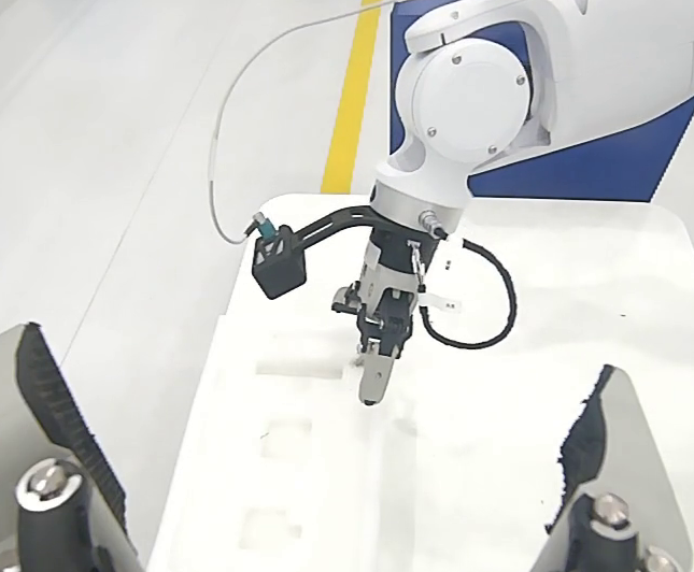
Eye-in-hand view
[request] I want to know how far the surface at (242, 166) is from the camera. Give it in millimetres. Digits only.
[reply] 1862
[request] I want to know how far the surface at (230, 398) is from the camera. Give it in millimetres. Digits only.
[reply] 531
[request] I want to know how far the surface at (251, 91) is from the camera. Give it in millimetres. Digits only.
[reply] 2188
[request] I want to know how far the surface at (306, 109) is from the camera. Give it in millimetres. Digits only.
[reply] 2079
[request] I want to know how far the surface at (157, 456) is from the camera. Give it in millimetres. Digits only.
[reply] 1152
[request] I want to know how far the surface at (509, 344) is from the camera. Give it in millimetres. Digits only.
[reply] 600
